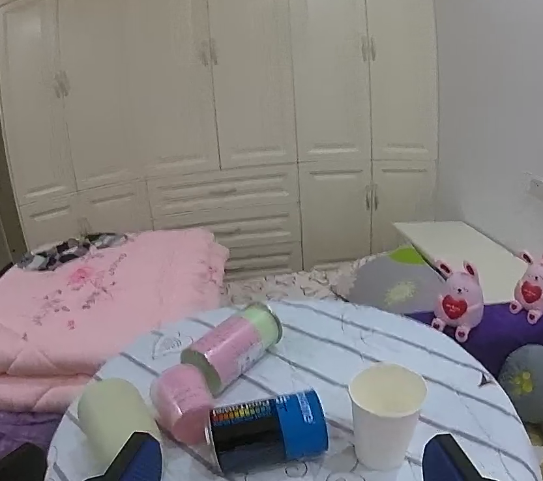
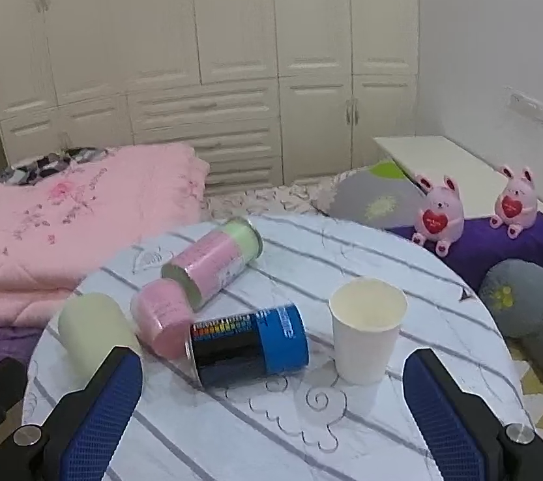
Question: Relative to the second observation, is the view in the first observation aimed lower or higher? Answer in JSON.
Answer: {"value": "higher"}

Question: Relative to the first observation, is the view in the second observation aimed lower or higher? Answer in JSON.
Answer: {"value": "lower"}

